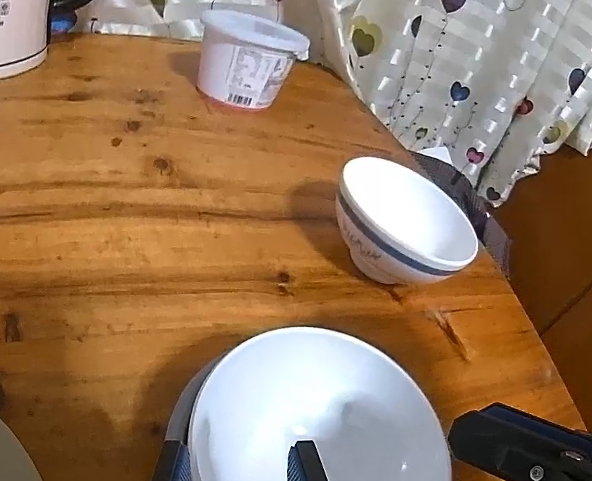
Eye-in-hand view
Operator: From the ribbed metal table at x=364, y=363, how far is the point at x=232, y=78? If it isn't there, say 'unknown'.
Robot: unknown
Operator: Is the table at x=19, y=216 less than 0.12 m away from where the picture was taken? True or false? If it isn't there, say 'unknown'.
Robot: false
Operator: Camera distance of the white bowl at x=310, y=413? If it isn't there, say 'unknown'.
Robot: Estimated at 0.163 m.
